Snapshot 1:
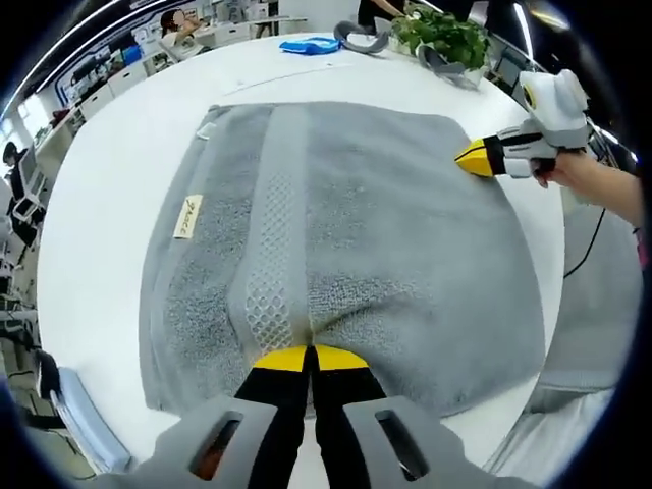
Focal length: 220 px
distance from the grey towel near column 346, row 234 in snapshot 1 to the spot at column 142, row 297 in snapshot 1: 6.3 inches
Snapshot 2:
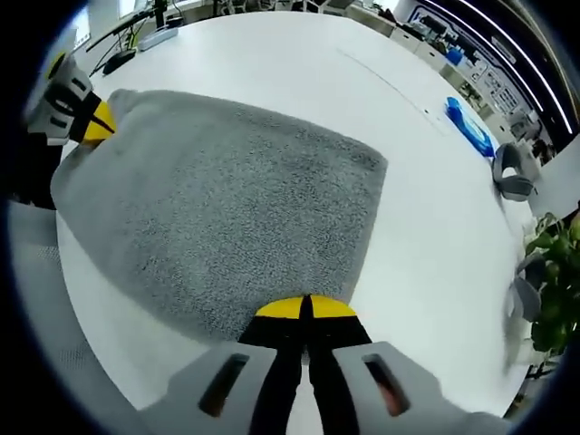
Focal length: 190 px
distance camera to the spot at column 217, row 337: 3.7 inches
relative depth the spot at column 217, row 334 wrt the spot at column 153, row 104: -1.8 inches
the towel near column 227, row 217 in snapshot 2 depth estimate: 4.6 inches
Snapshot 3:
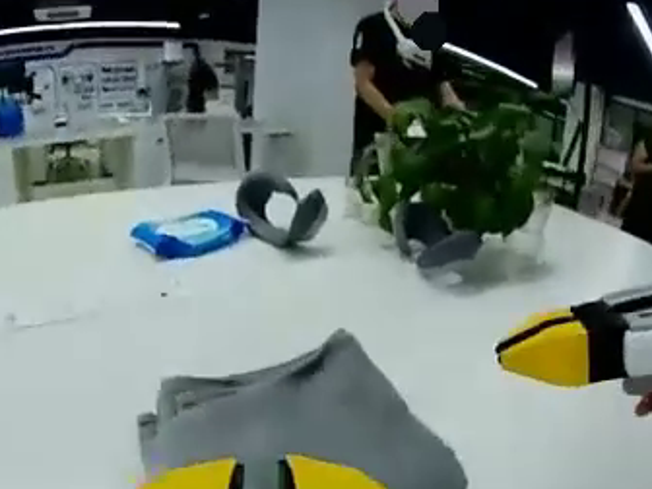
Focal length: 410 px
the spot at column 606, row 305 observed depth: 7.5 inches
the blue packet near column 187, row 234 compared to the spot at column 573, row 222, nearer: the blue packet near column 187, row 234
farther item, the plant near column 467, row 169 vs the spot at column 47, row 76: the spot at column 47, row 76
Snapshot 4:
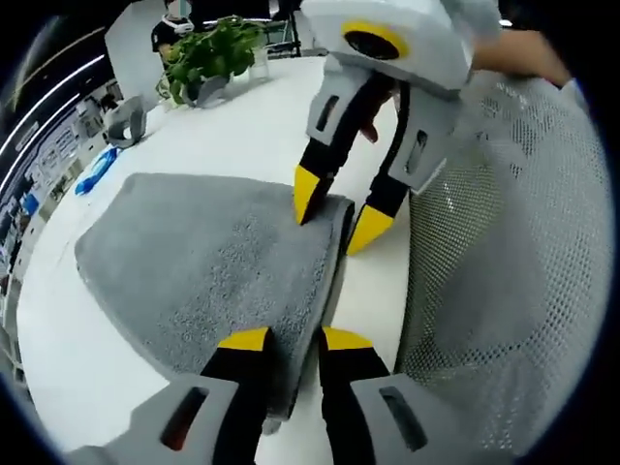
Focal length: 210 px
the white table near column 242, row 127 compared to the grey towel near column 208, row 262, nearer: the grey towel
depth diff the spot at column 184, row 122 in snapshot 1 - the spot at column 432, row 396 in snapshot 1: 5.1 inches
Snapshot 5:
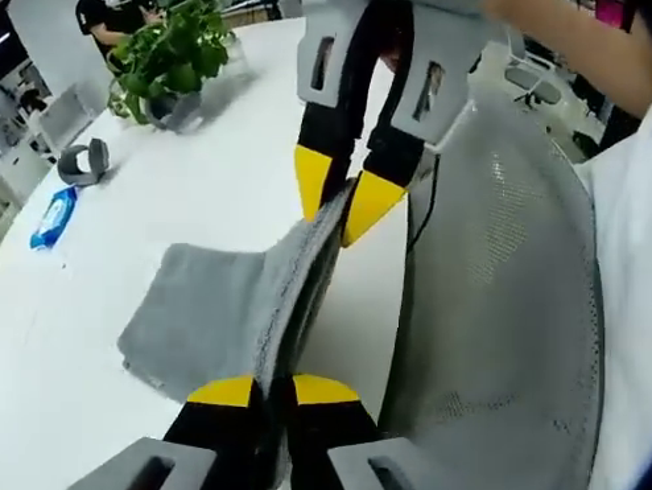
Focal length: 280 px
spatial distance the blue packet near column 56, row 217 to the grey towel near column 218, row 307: 21.1 inches
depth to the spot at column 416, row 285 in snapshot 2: 5.7 inches
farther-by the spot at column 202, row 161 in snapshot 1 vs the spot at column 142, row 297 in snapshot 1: 2.3 inches
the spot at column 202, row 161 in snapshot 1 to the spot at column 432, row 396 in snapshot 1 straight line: 10.6 inches
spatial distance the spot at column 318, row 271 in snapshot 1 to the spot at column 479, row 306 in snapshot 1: 4.7 inches
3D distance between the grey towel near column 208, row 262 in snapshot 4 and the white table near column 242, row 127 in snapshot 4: 10.8 inches
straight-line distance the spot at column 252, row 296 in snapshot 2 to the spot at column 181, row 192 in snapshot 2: 3.3 inches
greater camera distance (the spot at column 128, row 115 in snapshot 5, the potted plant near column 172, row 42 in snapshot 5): the spot at column 128, row 115 in snapshot 5
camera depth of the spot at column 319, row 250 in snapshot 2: 4.9 inches
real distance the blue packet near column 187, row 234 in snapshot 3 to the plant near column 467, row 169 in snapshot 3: 18.9 inches
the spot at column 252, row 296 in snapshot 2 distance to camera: 4.2 inches
